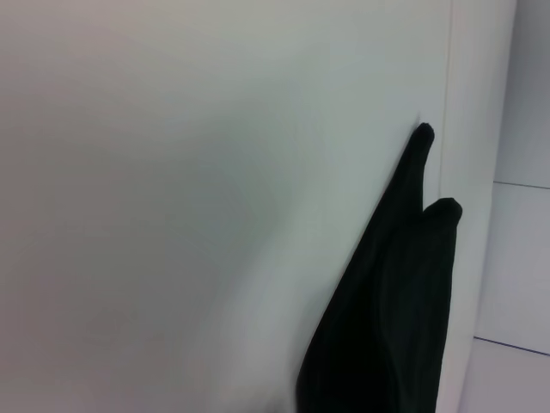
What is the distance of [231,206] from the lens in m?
0.130

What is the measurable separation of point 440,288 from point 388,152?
4.95 inches

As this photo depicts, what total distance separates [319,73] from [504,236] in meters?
1.005

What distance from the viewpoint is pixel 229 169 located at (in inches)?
4.98

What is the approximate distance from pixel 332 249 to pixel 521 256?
3.238 ft

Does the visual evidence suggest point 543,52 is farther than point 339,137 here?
Yes

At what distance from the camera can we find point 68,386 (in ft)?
0.294

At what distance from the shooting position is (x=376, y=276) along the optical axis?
0.836ft

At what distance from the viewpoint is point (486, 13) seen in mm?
528

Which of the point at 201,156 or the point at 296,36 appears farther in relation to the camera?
the point at 296,36

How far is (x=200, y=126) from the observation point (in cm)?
11.3

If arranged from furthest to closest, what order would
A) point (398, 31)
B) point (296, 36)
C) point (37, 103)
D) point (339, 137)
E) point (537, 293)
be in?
1. point (537, 293)
2. point (398, 31)
3. point (339, 137)
4. point (296, 36)
5. point (37, 103)

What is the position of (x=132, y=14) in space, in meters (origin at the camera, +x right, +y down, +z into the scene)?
(-0.023, -0.033, 0.090)

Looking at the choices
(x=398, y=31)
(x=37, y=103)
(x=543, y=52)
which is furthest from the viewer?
(x=543, y=52)

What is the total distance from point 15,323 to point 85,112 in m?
0.034

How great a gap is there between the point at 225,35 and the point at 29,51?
5.1 cm

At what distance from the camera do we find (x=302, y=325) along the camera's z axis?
189 millimetres

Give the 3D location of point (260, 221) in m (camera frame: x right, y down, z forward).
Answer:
(-0.002, 0.003, 0.146)

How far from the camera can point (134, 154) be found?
9.6 centimetres

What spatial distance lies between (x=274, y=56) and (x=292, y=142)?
28 millimetres

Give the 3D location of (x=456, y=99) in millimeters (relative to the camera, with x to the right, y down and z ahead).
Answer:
(157, -92, 440)

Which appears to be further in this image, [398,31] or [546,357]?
[546,357]

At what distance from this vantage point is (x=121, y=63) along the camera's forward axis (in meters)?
0.090
